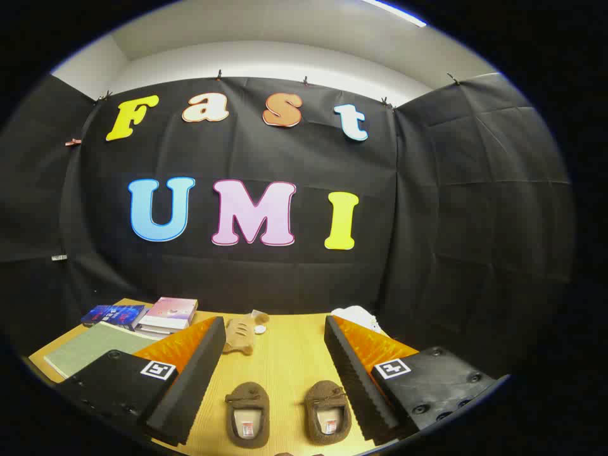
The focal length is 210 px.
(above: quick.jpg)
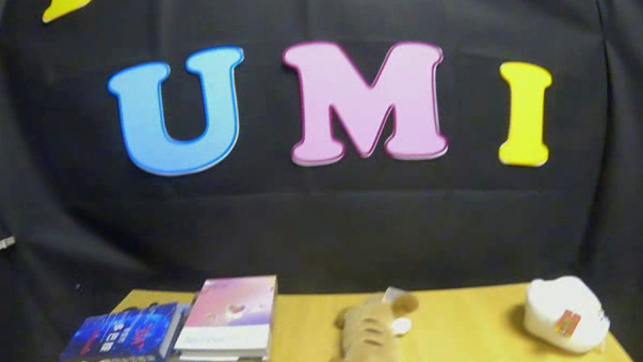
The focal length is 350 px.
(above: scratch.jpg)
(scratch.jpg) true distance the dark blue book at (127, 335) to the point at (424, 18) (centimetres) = 98.7
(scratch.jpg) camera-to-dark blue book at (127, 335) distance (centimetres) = 52.4
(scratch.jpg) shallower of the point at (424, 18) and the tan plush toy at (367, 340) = tan plush toy at (367, 340)
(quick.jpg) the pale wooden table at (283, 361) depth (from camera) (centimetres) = 47.7
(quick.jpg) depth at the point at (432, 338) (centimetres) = 71.2
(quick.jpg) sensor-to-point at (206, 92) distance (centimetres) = 75.6
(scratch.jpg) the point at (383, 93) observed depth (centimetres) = 74.4
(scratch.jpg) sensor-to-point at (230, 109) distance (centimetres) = 74.5
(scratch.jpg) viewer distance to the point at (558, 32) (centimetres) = 70.3
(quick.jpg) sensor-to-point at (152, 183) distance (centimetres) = 72.1
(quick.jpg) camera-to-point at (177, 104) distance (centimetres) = 71.9
